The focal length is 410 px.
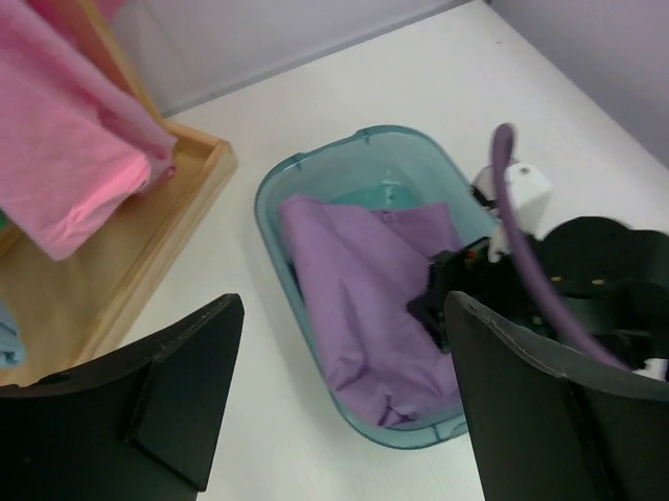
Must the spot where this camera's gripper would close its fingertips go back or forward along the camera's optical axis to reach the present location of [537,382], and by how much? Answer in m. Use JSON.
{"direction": "back", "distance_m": 0.071}

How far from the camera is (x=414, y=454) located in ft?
1.452

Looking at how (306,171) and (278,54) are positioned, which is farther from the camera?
(278,54)

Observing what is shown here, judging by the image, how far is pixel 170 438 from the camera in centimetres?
9.0

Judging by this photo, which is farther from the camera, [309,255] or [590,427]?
[309,255]

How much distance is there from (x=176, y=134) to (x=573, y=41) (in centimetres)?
66.6

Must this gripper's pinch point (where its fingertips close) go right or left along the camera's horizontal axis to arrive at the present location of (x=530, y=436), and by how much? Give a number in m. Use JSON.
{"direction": "right", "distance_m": 0.037}

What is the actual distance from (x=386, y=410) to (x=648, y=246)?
0.249 m

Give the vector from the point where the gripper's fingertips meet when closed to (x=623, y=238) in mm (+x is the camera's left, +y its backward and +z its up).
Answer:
(-160, -80, 26)

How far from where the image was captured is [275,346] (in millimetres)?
501

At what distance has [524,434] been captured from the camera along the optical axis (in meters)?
0.083

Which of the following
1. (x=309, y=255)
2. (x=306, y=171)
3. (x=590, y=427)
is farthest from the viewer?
(x=306, y=171)

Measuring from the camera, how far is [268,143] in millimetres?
641

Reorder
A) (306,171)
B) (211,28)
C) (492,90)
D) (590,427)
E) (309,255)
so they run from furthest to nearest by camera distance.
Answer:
(492,90), (211,28), (306,171), (309,255), (590,427)

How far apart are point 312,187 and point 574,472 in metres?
0.503

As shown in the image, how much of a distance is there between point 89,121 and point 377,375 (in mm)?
320

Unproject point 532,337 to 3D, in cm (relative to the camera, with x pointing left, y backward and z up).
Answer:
(-4.7, -9.9, -2.1)

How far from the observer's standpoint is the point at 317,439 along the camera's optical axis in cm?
45.3

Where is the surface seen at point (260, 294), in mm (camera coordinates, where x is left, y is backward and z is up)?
(103, -531, -57)

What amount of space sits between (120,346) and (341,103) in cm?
48.5

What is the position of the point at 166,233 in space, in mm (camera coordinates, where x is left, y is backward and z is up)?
(221, -519, 23)

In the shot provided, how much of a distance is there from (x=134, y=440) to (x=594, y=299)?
9.13 inches

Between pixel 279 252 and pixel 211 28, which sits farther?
pixel 211 28

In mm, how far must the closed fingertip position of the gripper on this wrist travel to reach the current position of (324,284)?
277

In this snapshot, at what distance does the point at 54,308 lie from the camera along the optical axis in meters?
0.527

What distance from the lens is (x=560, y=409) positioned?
0.069 m

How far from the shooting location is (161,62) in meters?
0.627
